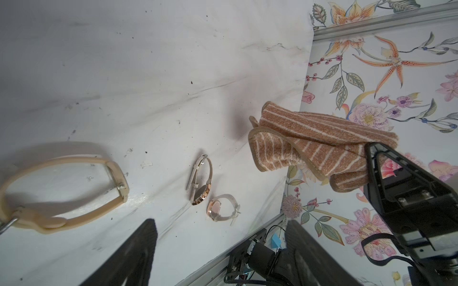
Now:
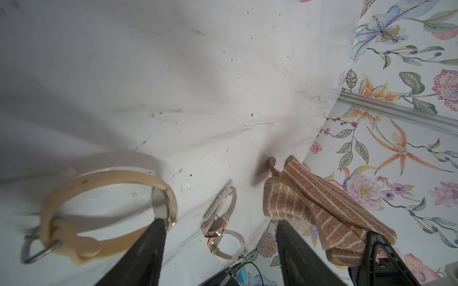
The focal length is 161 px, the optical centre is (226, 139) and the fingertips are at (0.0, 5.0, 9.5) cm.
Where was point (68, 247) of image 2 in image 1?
[28, 221]
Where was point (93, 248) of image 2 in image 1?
[58, 221]
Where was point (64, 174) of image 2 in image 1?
[7, 171]
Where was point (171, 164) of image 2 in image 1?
[117, 146]
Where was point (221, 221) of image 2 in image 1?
[204, 187]
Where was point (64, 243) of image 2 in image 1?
[21, 217]
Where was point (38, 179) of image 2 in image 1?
out of view
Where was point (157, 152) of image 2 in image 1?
[94, 137]
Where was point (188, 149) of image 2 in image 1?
[128, 127]
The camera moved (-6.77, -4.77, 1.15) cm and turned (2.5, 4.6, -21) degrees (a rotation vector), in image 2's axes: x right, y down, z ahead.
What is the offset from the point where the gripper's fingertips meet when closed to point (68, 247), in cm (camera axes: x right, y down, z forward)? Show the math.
Same point in image 1: (28, 221)
Lens distortion: small
With the camera's turn undone = (28, 221) rotated by (-2.5, -4.6, 21) degrees = (-32, 150)
Parallax in x = -32 − 68 = -100 px
Pixels from centre = -32 − 226 = -258 px
Depth = (focal length × move right − pixels from centre × move ahead) ÷ parallax = (161 × (-6.77) − (-258) × 1.15) ÷ (-100) = (-1089.97 − (-296.7)) ÷ (-100) = -793.27 ÷ (-100) = 7.9 cm
Right of the camera ≈ -7.8 cm
Down from the camera ≈ 5.0 cm
Offset = (right, down, depth) − fingertips = (-7.8, 5.0, 7.9) − (0.0, 5.0, 9.5) = (-7.8, 0.0, -1.6) cm
Between the fingers? no
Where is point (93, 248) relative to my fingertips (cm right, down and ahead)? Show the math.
Same point in image 1: (58, 221)
Lens distortion: small
With the camera's turn undone = (58, 221) rotated by (-2.5, -4.6, 21) degrees = (3, 162)
Parallax in x = 3 − 93 = -90 px
Pixels from centre = 3 − 226 = -223 px
Depth = (focal length × move right − pixels from centre × move ahead) ÷ parallax = (161 × (-6.77) − (-223) × 1.15) ÷ (-90) = (-1089.97 − (-256.45)) ÷ (-90) = -833.52 ÷ (-90) = 9.3 cm
Right of the camera ≈ -7.7 cm
Down from the camera ≈ 5.9 cm
Offset = (right, down, depth) − fingertips = (-7.7, 5.9, 9.3) − (0.0, 5.0, 9.5) = (-7.7, 0.9, -0.2) cm
Between the fingers? no
